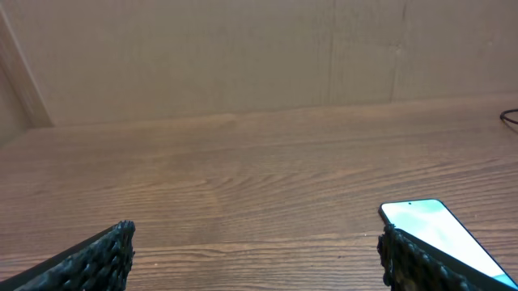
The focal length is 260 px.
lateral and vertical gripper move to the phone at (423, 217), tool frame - right by 7.4 in and down by 5.2 in
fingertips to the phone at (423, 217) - 11.0 in
